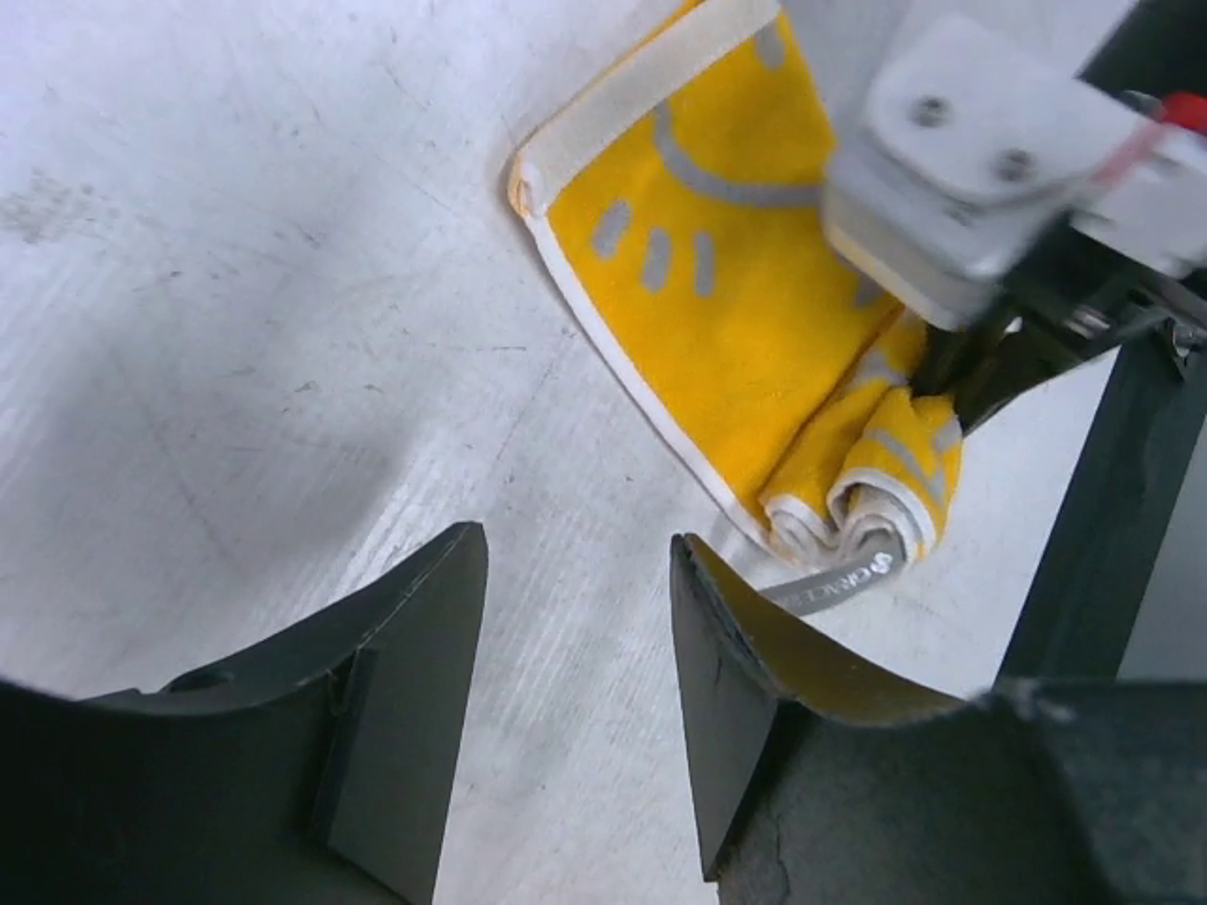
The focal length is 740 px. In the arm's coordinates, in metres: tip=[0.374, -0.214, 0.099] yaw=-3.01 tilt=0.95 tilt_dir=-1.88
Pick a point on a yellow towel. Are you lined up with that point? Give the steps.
Yellow towel: pixel (668, 189)
Going straight down, the gripper lands at: (446, 504)
Error right in the image: about 0.074 m
Error up in the image: about 0.101 m
Image right, in the arm's axes = (cos(yaw), sin(yaw)) = (cos(-3.01), sin(-3.01)) = (-0.991, -0.131)
Image up, in the arm's axes = (-sin(yaw), cos(yaw)) = (0.131, -0.991)
Move = error right * image right + error up * image up = 0.074 * (-0.991, -0.131) + 0.101 * (0.131, -0.991) = (-0.060, -0.110) m
Goal = tip + move = (0.374, -0.214) + (-0.060, -0.110) = (0.314, -0.324) m
Distance to move = sqrt((-0.060)^2 + (-0.110)^2) = 0.125 m
Lined up (within 0.02 m)? 0.125 >= 0.02, so no
